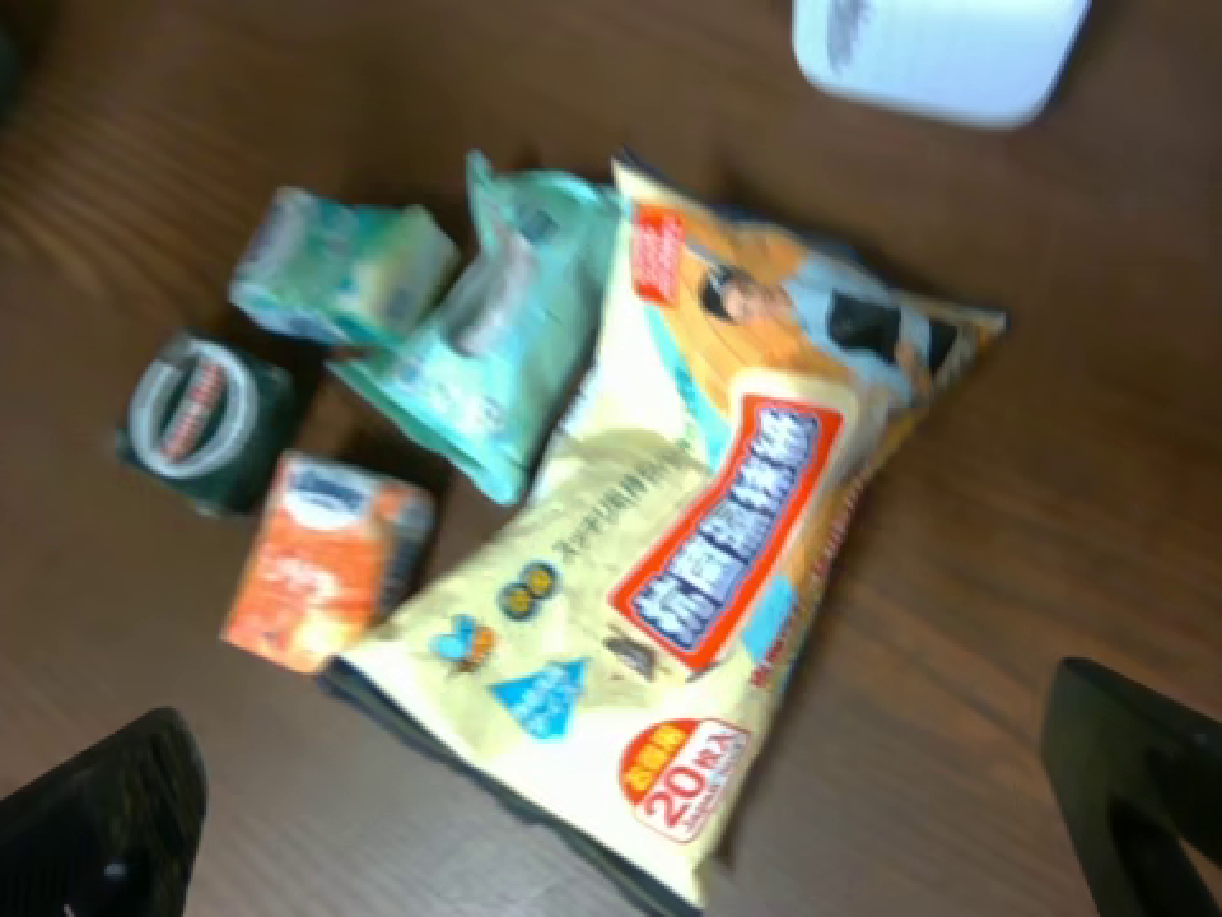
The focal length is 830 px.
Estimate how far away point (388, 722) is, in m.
0.239
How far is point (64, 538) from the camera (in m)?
0.360
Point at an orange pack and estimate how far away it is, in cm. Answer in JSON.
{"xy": [344, 526], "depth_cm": 29.0}
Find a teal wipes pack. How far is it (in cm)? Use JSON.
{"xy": [469, 383], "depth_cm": 28.9}
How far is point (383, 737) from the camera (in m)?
0.305
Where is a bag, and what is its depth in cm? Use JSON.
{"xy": [579, 666], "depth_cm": 24.3}
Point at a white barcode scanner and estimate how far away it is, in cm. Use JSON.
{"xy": [940, 59], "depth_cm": 27.6}
